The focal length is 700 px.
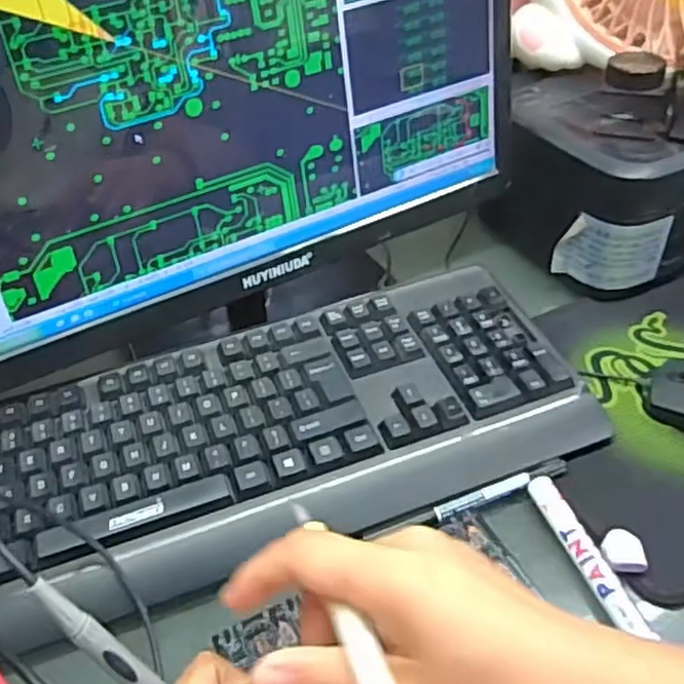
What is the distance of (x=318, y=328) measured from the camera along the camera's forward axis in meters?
0.513

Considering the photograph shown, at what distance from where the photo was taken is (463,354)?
49.9 cm

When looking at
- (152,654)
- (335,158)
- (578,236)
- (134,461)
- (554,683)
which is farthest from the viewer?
(578,236)

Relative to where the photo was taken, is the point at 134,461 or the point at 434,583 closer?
the point at 434,583

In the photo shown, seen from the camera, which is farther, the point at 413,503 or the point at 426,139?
the point at 426,139

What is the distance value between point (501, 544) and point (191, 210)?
0.907 feet

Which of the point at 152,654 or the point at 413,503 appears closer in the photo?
the point at 152,654

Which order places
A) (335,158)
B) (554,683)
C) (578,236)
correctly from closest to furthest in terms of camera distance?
(554,683) → (335,158) → (578,236)

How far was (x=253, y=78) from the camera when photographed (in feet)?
1.396

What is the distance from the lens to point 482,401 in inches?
18.78

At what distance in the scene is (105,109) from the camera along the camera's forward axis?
0.387 meters

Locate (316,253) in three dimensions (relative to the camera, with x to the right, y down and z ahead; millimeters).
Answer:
(-22, -71, 519)

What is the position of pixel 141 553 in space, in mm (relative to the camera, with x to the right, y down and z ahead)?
(-116, 115, 403)

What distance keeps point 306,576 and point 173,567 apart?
0.154 m

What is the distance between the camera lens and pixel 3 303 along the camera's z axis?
0.415m

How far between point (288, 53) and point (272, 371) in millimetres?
213

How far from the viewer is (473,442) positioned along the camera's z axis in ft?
1.544

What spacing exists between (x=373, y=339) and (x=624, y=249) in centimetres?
20.8

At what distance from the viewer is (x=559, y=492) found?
453 millimetres

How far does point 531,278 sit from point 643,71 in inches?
7.40

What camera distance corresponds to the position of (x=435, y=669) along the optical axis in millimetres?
265

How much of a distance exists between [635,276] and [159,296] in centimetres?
37.5

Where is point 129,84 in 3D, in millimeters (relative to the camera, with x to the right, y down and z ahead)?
(-128, -156, 388)
